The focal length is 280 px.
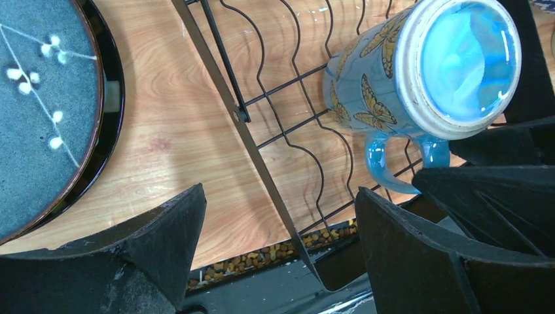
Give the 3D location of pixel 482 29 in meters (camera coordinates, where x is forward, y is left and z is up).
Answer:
(0.158, -0.113, 0.074)

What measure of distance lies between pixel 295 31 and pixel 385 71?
0.442 feet

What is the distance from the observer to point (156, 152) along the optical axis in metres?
0.24

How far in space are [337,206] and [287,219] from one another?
6.0 centimetres

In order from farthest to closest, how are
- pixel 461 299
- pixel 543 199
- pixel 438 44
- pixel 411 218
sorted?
1. pixel 438 44
2. pixel 543 199
3. pixel 411 218
4. pixel 461 299

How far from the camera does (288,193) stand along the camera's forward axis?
27.4cm

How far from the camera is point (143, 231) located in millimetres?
85

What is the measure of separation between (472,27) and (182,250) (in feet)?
0.62

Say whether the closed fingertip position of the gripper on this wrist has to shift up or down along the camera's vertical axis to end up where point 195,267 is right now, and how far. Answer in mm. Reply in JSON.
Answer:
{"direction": "down", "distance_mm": 79}

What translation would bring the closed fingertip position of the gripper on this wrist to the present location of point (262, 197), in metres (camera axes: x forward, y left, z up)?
(0.118, 0.017, -0.018)

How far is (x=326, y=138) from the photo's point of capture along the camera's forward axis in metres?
0.28

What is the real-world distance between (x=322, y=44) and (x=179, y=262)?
0.24m

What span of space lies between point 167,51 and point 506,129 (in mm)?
255

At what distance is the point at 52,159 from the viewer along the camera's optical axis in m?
0.17

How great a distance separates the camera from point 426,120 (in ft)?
0.51

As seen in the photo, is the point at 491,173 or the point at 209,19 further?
the point at 209,19

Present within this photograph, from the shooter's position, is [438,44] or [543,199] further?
[438,44]

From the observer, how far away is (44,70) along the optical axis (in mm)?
177

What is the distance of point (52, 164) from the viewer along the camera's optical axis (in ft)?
0.57

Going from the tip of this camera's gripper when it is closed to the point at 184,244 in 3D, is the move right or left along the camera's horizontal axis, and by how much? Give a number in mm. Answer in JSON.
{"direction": "left", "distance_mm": 39}

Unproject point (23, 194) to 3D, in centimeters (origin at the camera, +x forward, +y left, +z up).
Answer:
(17.1, 15.9, -2.1)

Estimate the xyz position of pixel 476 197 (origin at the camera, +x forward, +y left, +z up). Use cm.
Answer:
(15.0, -10.4, -2.0)

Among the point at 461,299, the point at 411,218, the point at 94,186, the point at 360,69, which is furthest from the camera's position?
the point at 94,186

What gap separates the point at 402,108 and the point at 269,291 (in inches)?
8.32

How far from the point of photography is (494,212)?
14.5 centimetres

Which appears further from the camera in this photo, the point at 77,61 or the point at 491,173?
the point at 77,61

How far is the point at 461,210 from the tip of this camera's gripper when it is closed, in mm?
104
